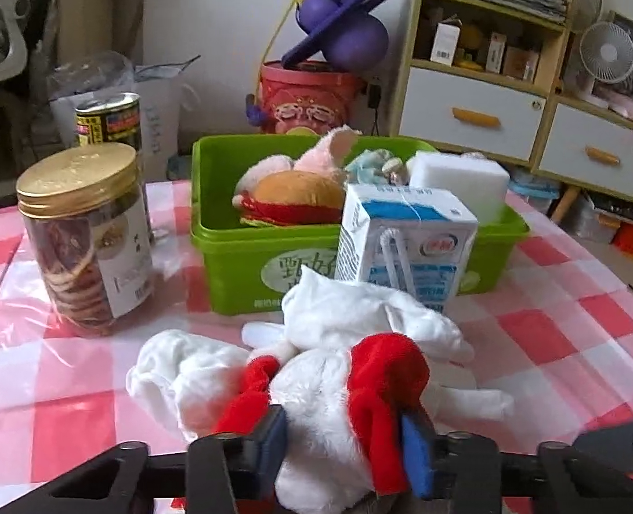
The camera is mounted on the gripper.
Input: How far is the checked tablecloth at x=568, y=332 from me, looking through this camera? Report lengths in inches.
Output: 12.2 inches
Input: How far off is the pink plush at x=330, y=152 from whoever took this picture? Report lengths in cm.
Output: 32.8 centimetres
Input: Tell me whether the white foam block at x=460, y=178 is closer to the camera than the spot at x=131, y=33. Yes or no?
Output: Yes
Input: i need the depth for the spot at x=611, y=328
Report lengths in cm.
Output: 31.9 centimetres
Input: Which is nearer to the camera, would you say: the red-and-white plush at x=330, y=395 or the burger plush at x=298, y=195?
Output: The red-and-white plush
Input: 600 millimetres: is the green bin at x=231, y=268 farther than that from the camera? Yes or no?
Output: No
